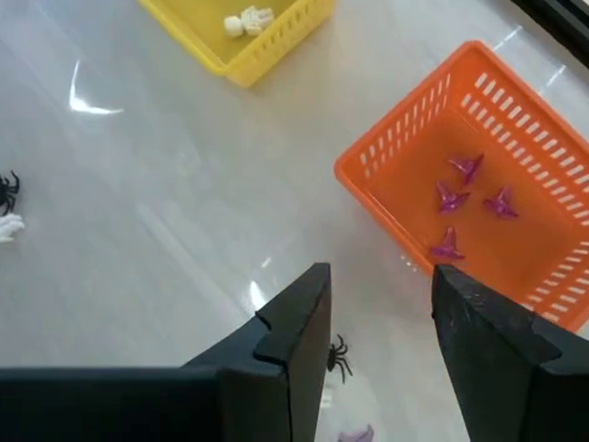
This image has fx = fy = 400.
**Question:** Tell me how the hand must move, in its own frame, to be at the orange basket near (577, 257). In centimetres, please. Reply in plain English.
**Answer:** Move the gripper 13.0 centimeters right, 5.4 centimeters down and 13.1 centimeters forward.

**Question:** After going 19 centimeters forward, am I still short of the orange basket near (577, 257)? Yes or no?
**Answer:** No.

